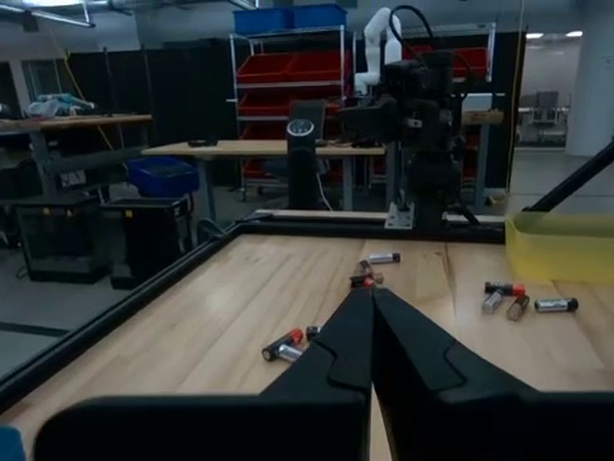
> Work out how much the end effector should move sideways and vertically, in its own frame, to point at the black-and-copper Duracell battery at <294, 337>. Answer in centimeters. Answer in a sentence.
To center the black-and-copper Duracell battery at <294, 337> on the tool axis, the gripper moves 5.1 cm to the left and 19.7 cm down.
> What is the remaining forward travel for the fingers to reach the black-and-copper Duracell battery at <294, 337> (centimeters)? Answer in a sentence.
The along-axis distance from the fingertips to the black-and-copper Duracell battery at <294, 337> works out to 27.9 cm.
